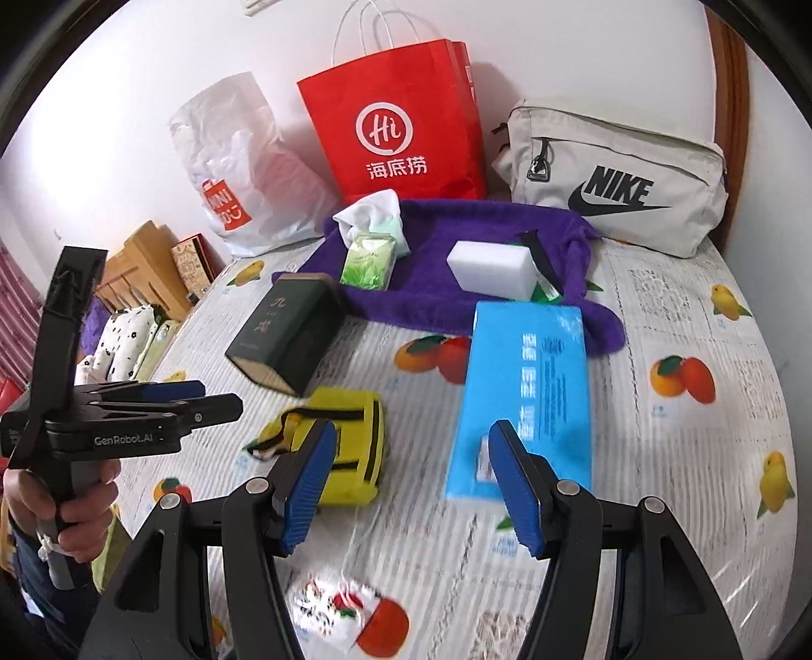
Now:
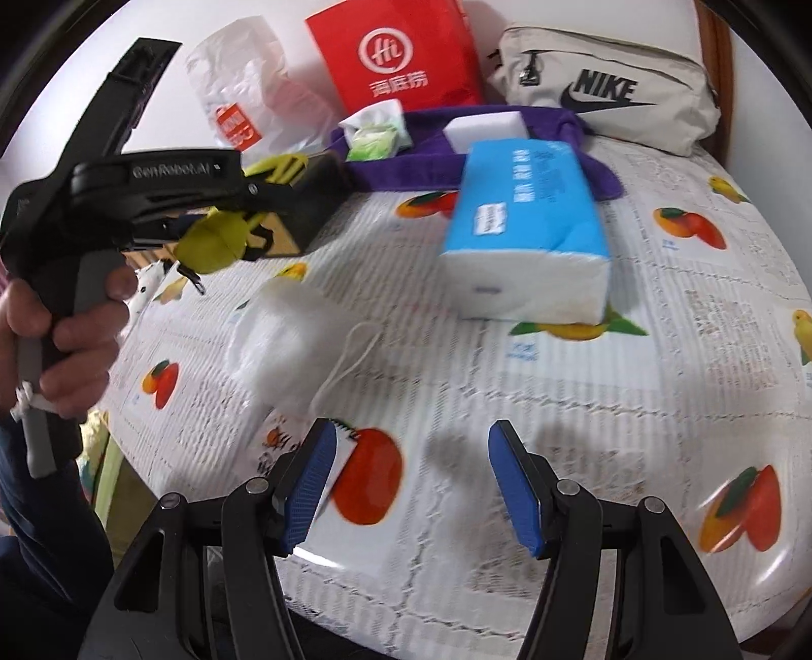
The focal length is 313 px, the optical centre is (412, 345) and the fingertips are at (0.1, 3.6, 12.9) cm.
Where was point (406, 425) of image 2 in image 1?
[411, 599]
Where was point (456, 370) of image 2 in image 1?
[449, 560]
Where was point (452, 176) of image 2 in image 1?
[454, 323]
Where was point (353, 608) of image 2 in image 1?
out of view
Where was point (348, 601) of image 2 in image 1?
out of view
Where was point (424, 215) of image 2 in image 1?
[423, 369]
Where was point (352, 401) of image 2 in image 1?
[366, 569]
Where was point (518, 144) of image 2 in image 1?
[528, 320]
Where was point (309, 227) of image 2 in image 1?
[305, 363]
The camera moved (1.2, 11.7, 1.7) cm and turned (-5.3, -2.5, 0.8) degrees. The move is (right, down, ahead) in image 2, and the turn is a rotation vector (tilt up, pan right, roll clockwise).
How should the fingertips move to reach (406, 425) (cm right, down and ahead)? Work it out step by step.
Same point in image 1: (411, 599)
Lens distortion: too large to triangulate
Depth by eye ≈ 16.3 cm
Right of the camera = (x - centre x) × depth / focal length = (406 - 412) × 16.3 / 313 = -0.3 cm
Down from the camera = (y - centre y) × depth / focal length = (425 - 345) × 16.3 / 313 = 4.2 cm
From the fingertips = (right, down, depth) - fingertips = (-0.3, 4.2, 16.3) - (0.1, 3.6, 12.9) = (-0.4, 0.6, 3.4) cm
Would closing now pinch that exact spot? no
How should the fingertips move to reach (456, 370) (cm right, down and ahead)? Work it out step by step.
Same point in image 1: (449, 560)
Lens distortion: too large to triangulate
Depth by eye ≈ 17.4 cm
Right of the camera = (x - centre x) × depth / focal length = (456 - 412) × 17.4 / 313 = 2.4 cm
Down from the camera = (y - centre y) × depth / focal length = (370 - 345) × 17.4 / 313 = 1.4 cm
From the fingertips = (right, down, depth) - fingertips = (2.4, 1.4, 17.4) - (0.1, 3.6, 12.9) = (2.3, -2.2, 4.5) cm
Would closing now pinch that exact spot? no
